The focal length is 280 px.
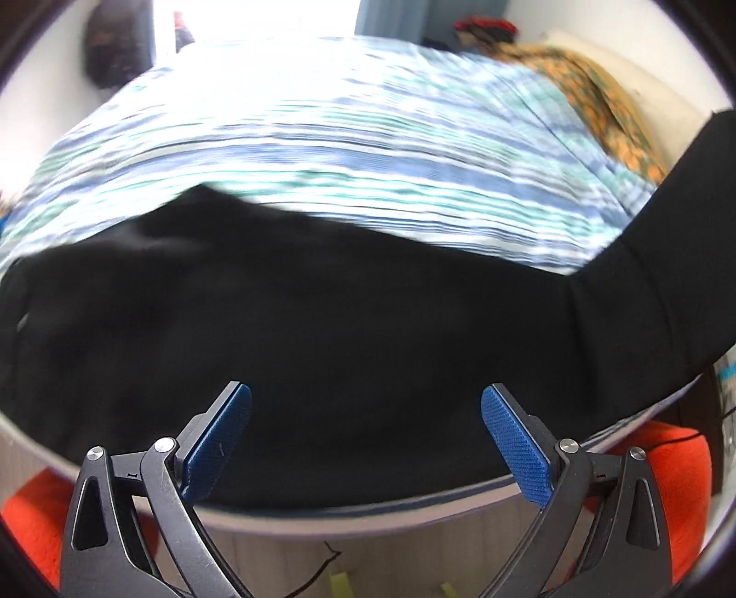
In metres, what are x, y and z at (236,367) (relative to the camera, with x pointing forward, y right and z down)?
(0.167, -0.082, 0.043)

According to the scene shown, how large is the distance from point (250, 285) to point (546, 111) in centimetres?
105.2

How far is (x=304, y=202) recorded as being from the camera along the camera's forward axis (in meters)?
0.292

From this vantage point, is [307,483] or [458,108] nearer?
[307,483]

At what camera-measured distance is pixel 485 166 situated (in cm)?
40.7

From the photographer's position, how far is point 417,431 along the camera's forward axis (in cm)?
16.8

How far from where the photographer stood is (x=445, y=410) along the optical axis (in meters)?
0.177

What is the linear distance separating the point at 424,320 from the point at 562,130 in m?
0.903

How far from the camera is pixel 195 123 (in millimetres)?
366

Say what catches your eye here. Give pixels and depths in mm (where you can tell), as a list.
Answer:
- orange rug [667, 460]
- bed [368, 152]: 365 mm
- black pants [322, 331]: 187 mm

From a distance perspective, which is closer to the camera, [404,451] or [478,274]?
[404,451]

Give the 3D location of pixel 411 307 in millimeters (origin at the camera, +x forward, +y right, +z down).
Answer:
(207, 35, 5)

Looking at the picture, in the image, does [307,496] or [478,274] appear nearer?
[307,496]

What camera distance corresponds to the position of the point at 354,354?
0.604 ft

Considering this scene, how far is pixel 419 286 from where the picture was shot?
217 millimetres

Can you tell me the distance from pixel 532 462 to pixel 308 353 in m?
0.145

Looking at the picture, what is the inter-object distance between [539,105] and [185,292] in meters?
1.113

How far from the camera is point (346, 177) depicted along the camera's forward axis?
32.5cm
